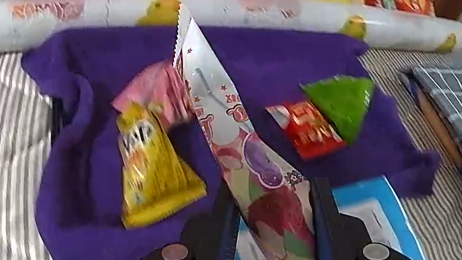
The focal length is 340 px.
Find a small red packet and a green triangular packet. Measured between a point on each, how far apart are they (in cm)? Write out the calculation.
Small red packet: at (307, 129), depth ~ 31.7 cm
Green triangular packet: at (343, 104), depth ~ 32.7 cm
Gap in the image plane ~ 4.3 cm
Depth gap = 32.7 - 31.7 = 1.0 cm
Straight-line distance = sqrt(gap in the image plane**2 + depth gap**2) = sqrt(4.3**2 + 1.0**2) = 4.4 cm
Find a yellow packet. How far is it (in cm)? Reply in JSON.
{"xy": [154, 165], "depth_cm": 21.6}
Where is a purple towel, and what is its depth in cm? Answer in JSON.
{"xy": [85, 160], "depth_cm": 23.4}
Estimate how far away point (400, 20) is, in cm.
48.2
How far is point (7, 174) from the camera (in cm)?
20.5
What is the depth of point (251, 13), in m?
0.365
